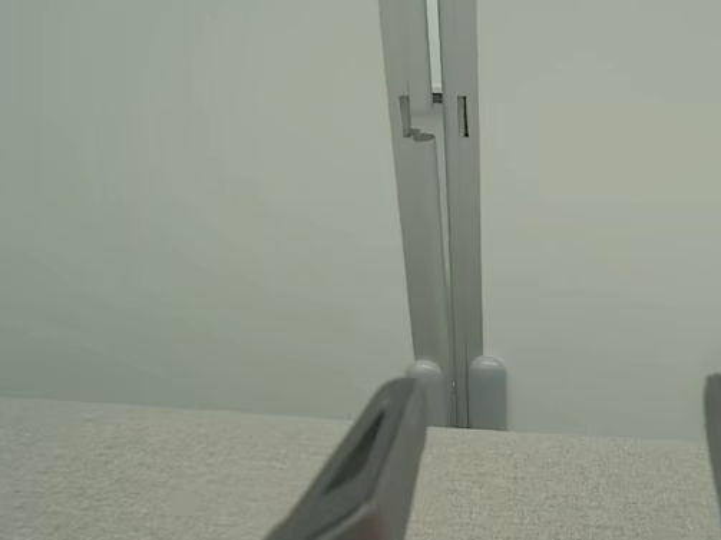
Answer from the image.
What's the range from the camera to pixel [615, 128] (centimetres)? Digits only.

52.2

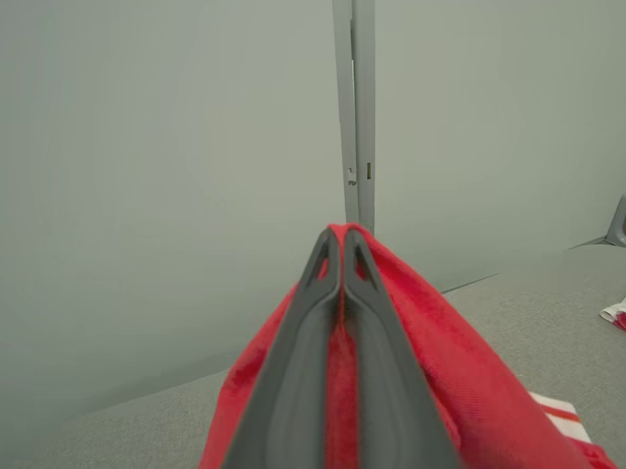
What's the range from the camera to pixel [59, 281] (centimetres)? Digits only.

42.0

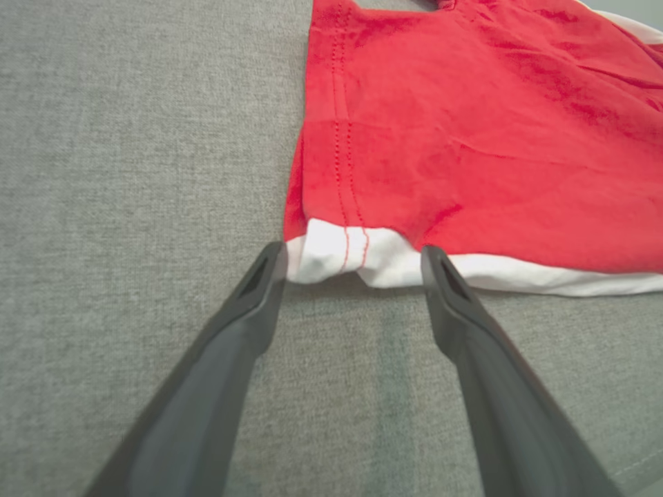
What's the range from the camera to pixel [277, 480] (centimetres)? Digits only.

8.4

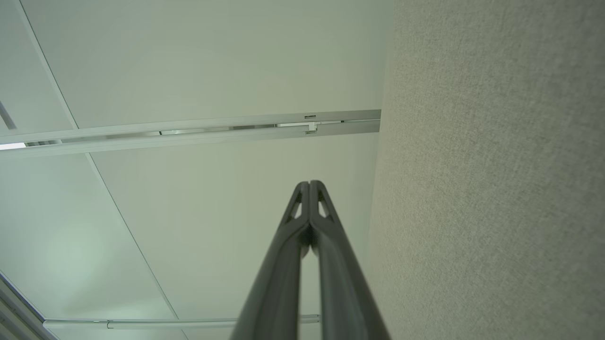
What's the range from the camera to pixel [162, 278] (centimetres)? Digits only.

86.1

